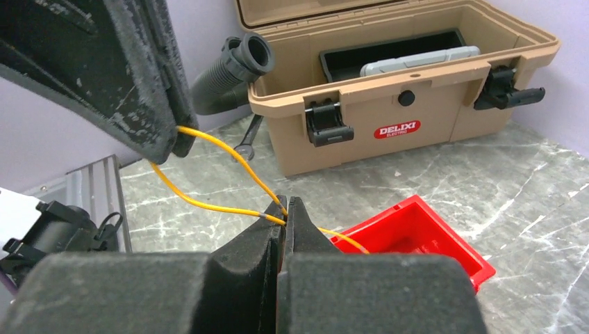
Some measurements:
**Estimate how far from the lens the point at (57, 231) is. [centimetres] Leave out the unit.**
33.3

**is the point at (135, 222) nearer to camera compared to the point at (137, 69)**
No

**how far away is the point at (129, 57) from the camera in this shot
[centimetres] Leave out the unit.**
7.7

**depth of the point at (23, 170)
[centimetres] Leave out the unit.**
56.5

**Which of the point at (176, 137) and the point at (377, 111) is at the greater distance from the camera?**
point at (377, 111)

